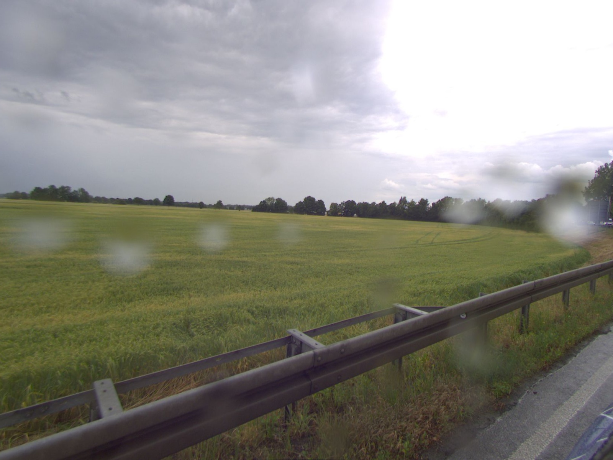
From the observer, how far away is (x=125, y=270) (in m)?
14.7

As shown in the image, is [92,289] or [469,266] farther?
[469,266]

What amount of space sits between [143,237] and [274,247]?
11857 millimetres

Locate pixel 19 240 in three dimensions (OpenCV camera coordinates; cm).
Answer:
(-1767, 60, 2343)

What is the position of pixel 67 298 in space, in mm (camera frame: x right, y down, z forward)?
(-6111, 1690, 9760)

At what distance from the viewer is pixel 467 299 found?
12429 mm

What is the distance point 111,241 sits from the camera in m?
25.9

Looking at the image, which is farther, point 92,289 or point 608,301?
point 92,289

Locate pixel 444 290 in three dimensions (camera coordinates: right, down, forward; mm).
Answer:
(4514, 1895, 12394)

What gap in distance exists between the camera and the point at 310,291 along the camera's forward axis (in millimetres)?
11620

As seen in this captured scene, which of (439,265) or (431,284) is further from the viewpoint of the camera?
(439,265)

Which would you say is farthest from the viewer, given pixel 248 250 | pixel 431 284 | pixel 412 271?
pixel 248 250

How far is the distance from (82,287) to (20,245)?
1434cm

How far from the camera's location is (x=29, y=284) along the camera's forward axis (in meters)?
11.1

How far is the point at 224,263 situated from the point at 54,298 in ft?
28.6

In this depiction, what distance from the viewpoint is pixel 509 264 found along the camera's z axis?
22.1 metres

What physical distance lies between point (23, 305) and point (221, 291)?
5.01m

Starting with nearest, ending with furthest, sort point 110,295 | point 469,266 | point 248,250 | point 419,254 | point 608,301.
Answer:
point 608,301
point 110,295
point 469,266
point 248,250
point 419,254

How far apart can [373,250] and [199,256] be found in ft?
46.0

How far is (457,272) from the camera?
17.1 meters

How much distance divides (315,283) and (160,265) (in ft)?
22.2

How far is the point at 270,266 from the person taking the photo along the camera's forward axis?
17.3 meters

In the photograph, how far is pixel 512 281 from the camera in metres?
15.5
